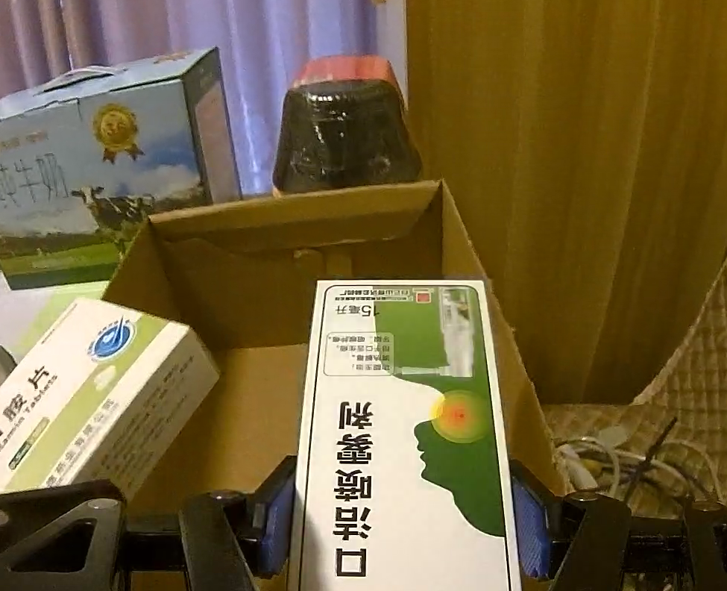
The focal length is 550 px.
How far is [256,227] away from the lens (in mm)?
382

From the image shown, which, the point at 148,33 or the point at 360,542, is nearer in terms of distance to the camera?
the point at 360,542

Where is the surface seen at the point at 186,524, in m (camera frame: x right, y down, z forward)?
(-0.030, 0.038, 0.085)

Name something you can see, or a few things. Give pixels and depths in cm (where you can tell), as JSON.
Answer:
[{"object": "open cardboard box", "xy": [472, 268]}, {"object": "green spray box", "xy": [408, 448], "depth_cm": 12.6}]

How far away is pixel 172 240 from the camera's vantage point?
0.38 meters

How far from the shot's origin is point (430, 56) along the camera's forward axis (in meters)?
0.59

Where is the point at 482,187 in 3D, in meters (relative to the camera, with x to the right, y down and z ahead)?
(0.148, -0.138, 0.688)

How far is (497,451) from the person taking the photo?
12.4 cm

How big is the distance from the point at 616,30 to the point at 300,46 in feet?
3.05

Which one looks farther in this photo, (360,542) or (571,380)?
(571,380)

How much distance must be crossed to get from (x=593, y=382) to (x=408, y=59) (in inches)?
24.23

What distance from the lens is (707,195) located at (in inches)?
27.20

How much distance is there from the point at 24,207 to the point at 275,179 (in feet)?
0.90

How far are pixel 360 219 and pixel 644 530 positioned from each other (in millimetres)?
319

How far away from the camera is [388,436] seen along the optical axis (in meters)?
0.13

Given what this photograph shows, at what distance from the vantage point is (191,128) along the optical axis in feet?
1.51

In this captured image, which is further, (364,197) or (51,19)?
(51,19)

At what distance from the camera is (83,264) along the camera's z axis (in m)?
0.54
